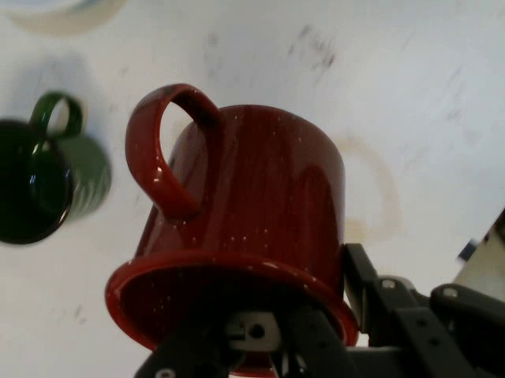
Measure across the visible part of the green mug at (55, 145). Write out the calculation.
Real size ≈ 9.9 cm
Endpoints: (55, 91), (55, 230)
Apparent size = 230 - 91 = 139 px
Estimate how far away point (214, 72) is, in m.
0.378
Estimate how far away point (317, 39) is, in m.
0.363
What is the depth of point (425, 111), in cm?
35.8
